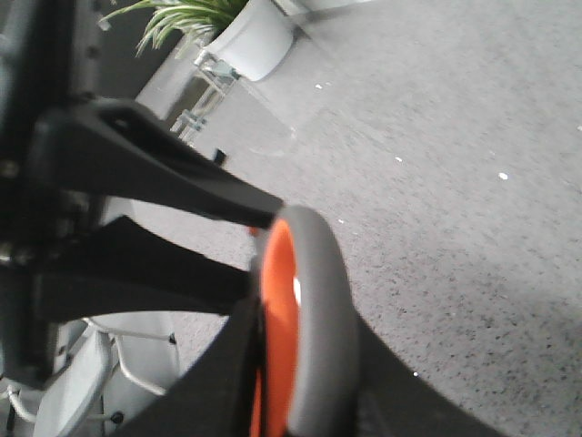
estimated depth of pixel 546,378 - 27.0 centimeters
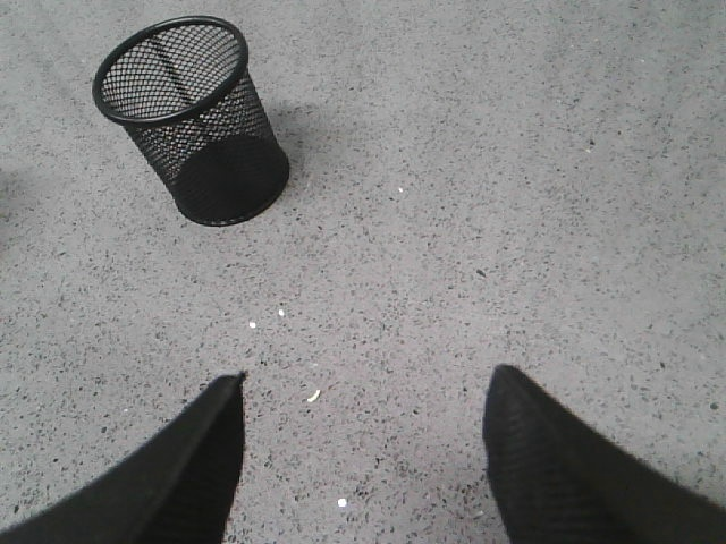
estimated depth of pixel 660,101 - 36.7 centimeters
